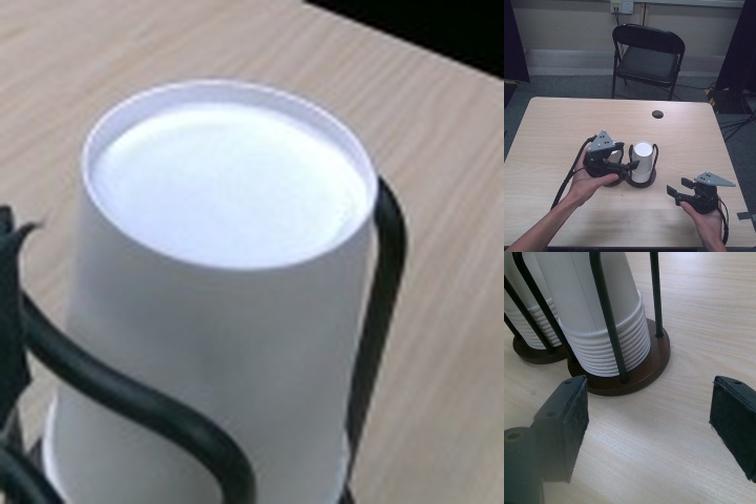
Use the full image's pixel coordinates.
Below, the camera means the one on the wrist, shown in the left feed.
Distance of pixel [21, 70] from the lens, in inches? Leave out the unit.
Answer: 17.1
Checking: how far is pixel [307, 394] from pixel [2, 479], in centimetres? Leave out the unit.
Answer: 6.6
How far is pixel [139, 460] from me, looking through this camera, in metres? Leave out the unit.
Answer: 0.171
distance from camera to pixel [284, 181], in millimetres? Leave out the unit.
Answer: 165
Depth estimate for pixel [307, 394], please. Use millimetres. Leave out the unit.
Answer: 170
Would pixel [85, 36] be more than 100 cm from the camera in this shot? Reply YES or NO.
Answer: NO
